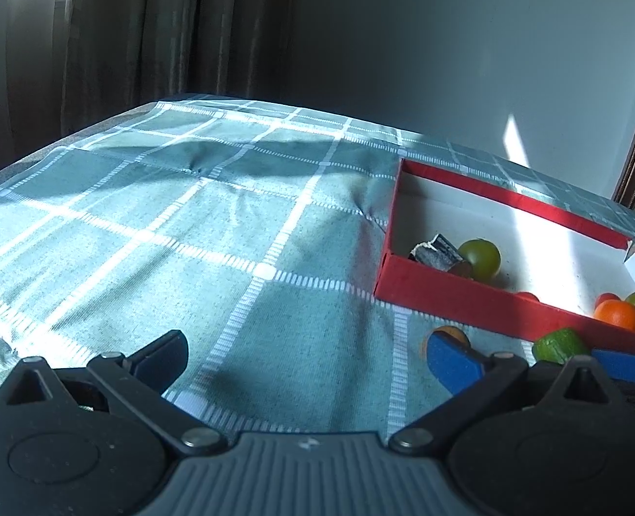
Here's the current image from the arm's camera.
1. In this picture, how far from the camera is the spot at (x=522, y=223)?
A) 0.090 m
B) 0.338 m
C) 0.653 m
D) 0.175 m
B) 0.338 m
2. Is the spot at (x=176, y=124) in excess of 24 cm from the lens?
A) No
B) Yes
B) Yes
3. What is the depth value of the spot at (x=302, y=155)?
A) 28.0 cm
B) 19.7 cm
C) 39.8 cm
C) 39.8 cm
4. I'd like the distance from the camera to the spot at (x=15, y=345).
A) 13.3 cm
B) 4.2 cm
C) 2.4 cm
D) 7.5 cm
A) 13.3 cm
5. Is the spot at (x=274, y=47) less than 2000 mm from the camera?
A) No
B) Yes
B) Yes
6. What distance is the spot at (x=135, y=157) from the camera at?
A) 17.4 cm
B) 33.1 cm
B) 33.1 cm
